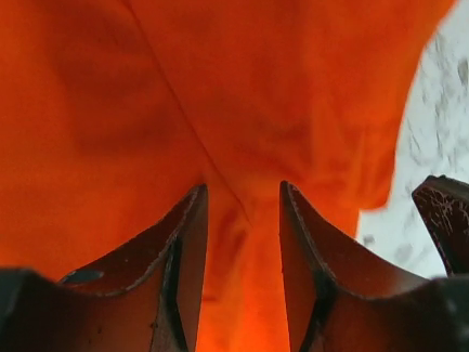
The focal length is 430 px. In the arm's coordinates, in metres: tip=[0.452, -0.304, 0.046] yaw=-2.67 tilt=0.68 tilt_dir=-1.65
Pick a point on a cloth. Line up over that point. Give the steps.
Cloth: pixel (116, 43)
Going straight down, the gripper lands at: (229, 180)
Error right in the image ≈ -0.036 m
Error up in the image ≈ 0.052 m
Image right, in the arm's axes = (cos(yaw), sin(yaw)) = (cos(-2.67), sin(-2.67)) = (-0.891, -0.454)
Image up, in the arm's axes = (-sin(yaw), cos(yaw)) = (0.454, -0.891)
Move = error right · image right + error up · image up = -0.036 · (-0.891, -0.454) + 0.052 · (0.454, -0.891) = (0.056, -0.030) m
Target = tip + move = (0.452, -0.304) + (0.056, -0.030) = (0.508, -0.334) m
Length of the move = √(0.056² + (-0.030)²) = 0.064 m
Lined up to begin with (within 0.02 m)? 0.064 ≥ 0.02, so no
